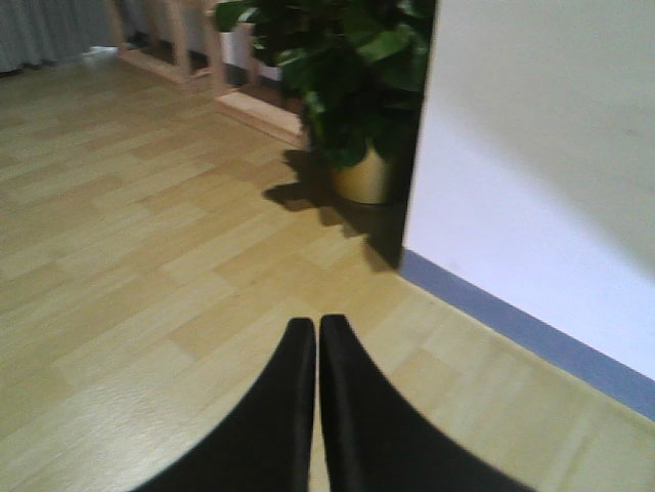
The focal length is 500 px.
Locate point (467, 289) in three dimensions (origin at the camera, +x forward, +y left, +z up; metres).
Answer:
(1.376, -0.407, -0.177)

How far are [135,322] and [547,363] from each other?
1.057 metres

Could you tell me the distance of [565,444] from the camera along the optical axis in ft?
3.556

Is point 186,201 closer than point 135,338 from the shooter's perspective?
No

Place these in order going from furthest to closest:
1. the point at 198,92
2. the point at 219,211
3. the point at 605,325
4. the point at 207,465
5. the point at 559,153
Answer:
the point at 198,92 → the point at 219,211 → the point at 605,325 → the point at 559,153 → the point at 207,465

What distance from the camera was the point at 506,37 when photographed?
102.6 cm

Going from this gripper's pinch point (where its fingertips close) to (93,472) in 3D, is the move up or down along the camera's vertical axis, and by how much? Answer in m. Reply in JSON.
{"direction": "down", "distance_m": 0.459}

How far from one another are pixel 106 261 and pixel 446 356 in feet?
3.361

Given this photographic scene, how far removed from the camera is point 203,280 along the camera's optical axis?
1.496 meters

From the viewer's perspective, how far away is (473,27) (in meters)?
1.060

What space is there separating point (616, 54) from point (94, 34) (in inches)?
119.46

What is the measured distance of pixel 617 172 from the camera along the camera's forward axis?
3.247 feet

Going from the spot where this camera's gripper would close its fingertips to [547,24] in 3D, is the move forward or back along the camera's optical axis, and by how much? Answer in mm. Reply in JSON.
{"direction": "forward", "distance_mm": 843}

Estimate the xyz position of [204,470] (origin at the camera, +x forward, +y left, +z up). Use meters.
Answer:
(0.062, 0.014, -0.030)

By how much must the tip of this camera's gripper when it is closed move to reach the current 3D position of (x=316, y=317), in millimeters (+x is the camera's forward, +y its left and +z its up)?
(1263, 0, -224)

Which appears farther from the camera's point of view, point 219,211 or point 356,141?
point 219,211

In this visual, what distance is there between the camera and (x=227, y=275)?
1517 mm

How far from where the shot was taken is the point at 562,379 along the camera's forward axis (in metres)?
1.230

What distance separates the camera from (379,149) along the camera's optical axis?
1583mm

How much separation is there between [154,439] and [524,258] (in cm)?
92.6

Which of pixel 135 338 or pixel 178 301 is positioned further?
pixel 178 301

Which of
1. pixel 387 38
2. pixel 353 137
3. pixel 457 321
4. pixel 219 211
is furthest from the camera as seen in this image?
pixel 219 211

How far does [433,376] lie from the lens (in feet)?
4.029

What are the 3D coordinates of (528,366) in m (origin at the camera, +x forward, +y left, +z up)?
(1.257, -0.521, -0.350)

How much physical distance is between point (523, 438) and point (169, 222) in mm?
1230

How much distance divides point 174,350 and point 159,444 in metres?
0.256

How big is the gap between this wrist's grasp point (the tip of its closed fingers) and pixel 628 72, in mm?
1006
